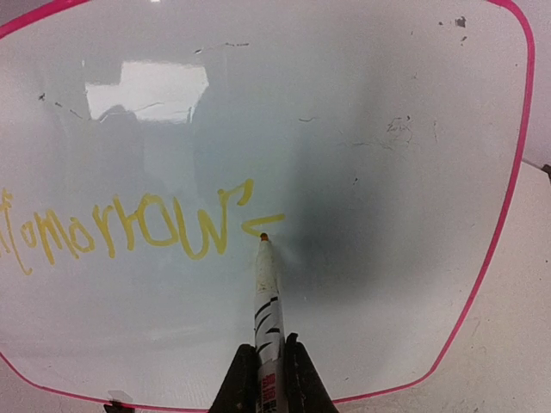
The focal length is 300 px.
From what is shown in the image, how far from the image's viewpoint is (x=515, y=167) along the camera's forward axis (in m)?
0.129

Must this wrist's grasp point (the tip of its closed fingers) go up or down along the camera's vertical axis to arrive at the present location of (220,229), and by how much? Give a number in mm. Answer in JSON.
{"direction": "up", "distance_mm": 42}

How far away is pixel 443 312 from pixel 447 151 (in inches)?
4.81

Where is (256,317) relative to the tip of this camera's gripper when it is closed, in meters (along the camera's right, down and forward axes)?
(-0.006, -0.014, 0.004)

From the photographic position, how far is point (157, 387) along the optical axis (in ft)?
0.650

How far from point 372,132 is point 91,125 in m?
0.121

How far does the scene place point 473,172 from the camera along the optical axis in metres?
0.130

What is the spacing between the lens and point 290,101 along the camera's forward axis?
0.366 feet

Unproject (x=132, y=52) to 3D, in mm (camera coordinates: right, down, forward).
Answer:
(-54, -61, 97)

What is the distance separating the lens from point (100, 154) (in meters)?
0.116

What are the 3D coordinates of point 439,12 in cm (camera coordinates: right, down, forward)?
(7.3, -8.4, 9.3)

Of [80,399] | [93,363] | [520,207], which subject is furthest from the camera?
[520,207]

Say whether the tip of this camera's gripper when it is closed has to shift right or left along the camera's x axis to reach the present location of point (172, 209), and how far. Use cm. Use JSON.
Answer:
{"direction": "left", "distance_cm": 4.6}

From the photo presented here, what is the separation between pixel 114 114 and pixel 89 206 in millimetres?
49

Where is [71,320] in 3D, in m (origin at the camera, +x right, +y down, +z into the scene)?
(-0.136, 0.077, 0.164)

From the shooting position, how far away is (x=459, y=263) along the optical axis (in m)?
0.158

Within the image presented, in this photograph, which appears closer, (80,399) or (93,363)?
(93,363)

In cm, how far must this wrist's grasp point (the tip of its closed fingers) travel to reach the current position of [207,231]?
6.6

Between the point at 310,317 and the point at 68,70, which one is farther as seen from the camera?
the point at 310,317

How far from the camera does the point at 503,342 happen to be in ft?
0.810

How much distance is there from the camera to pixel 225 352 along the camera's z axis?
0.177 metres

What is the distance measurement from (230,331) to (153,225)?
0.081 meters

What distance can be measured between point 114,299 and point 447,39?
220 mm

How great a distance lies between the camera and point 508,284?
0.283 m

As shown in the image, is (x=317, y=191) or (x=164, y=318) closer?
(x=317, y=191)

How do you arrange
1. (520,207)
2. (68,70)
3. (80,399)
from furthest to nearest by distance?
(520,207)
(80,399)
(68,70)

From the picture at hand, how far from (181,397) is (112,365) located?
0.204ft
